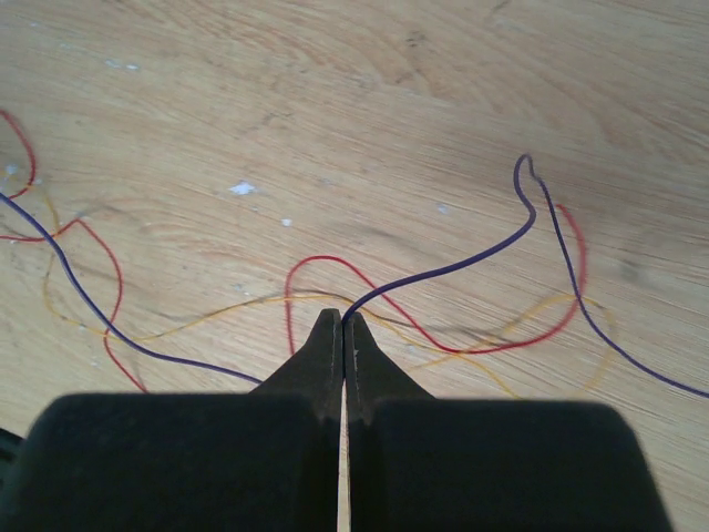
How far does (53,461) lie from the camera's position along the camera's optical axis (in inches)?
1.20

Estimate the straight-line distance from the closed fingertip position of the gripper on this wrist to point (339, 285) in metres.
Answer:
0.115

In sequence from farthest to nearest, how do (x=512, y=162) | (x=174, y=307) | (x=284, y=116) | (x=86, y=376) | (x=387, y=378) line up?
(x=86, y=376), (x=174, y=307), (x=284, y=116), (x=512, y=162), (x=387, y=378)

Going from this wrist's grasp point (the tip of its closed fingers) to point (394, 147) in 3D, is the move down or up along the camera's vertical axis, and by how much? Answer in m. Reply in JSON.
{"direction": "up", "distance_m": 0.085}

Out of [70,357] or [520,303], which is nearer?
[520,303]

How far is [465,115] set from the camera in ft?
0.759

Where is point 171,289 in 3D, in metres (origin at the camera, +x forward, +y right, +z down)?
(0.293, -0.126, 0.014)

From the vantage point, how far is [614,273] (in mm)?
227

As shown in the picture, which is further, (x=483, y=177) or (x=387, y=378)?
(x=483, y=177)

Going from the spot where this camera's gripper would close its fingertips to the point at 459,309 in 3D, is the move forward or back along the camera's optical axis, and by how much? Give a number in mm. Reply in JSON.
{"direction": "forward", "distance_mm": 100}

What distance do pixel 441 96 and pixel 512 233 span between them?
83 mm

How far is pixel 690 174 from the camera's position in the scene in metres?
0.211

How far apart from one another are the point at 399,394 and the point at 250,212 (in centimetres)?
21.3

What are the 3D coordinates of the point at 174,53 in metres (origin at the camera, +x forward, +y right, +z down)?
(0.264, -0.112, -0.132)

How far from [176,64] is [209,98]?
0.098 feet

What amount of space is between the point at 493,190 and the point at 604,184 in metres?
0.055

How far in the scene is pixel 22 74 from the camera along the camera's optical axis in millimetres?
292

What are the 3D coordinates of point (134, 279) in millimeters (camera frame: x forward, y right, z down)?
(299, -154, 8)

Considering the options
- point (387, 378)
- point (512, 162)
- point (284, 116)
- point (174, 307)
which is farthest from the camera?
point (174, 307)

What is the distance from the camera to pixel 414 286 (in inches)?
9.97

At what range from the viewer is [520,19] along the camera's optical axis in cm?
21.8

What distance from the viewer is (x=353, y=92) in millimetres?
243

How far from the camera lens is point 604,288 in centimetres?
22.9

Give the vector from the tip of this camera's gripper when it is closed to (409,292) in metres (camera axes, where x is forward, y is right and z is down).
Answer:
(0.106, 0.036, -0.004)

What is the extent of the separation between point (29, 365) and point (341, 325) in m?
0.332

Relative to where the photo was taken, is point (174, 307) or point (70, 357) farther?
point (70, 357)

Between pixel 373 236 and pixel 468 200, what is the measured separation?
0.057 metres
